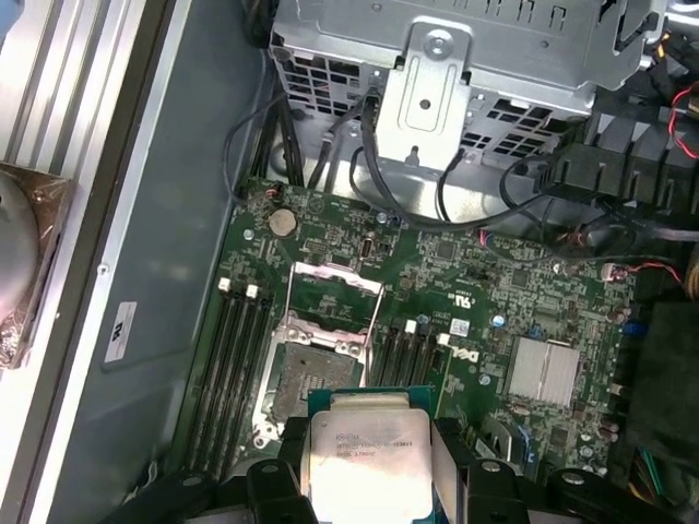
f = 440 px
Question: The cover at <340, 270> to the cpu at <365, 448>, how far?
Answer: 183 millimeters

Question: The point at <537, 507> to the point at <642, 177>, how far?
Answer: 226 millimeters

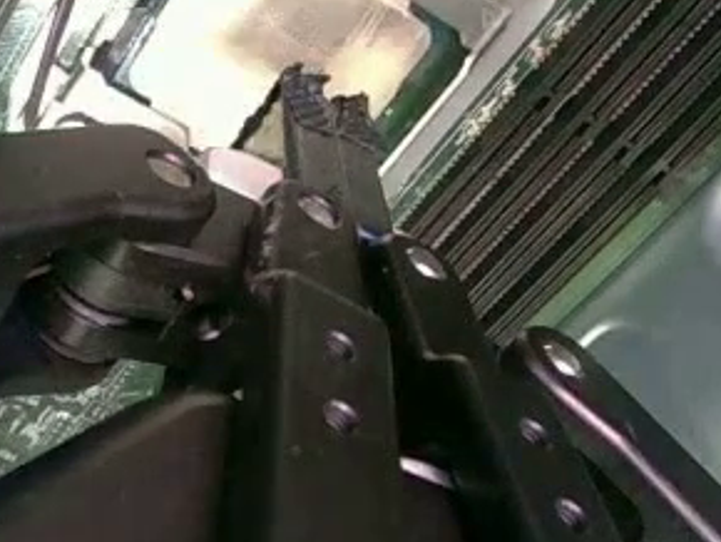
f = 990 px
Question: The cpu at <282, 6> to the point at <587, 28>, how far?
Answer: 57 millimeters

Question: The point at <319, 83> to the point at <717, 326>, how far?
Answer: 88 millimeters

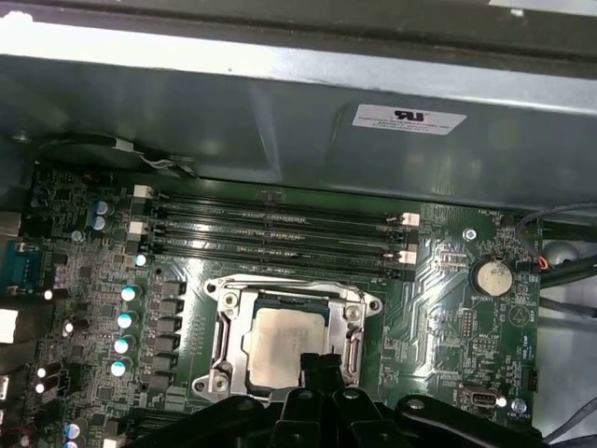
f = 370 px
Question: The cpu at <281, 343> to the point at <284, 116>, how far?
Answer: 131 millimeters

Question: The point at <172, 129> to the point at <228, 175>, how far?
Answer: 66 millimeters

